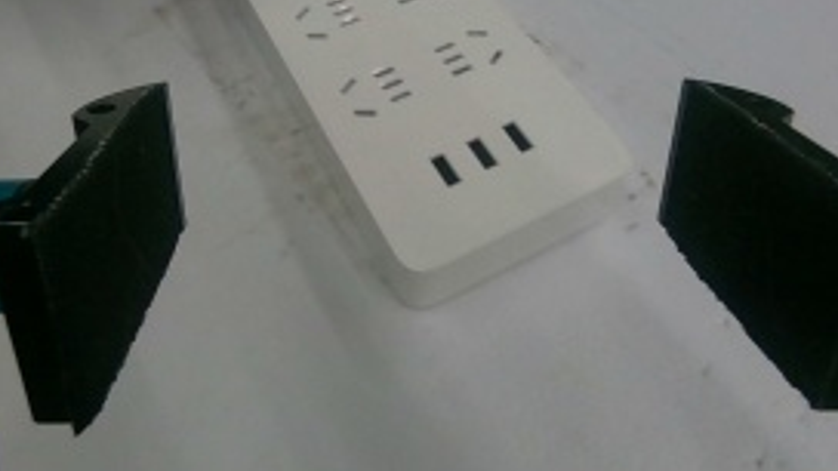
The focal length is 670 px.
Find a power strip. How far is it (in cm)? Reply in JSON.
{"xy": [482, 161], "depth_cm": 21.8}
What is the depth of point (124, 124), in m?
0.094
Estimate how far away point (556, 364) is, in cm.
21.0
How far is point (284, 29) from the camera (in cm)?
25.7
